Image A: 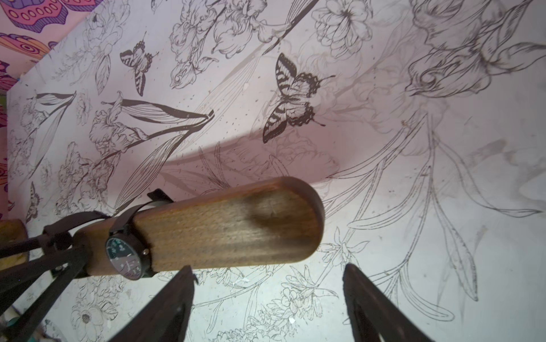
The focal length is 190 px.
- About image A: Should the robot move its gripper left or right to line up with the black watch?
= left
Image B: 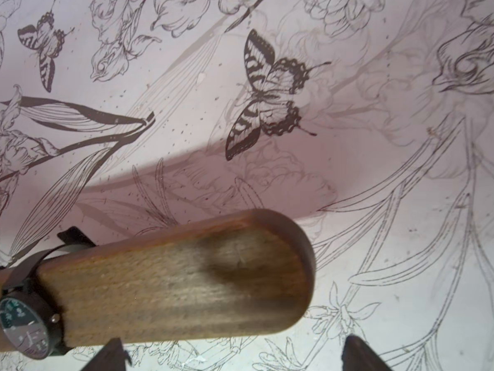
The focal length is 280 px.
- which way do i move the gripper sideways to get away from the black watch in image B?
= right
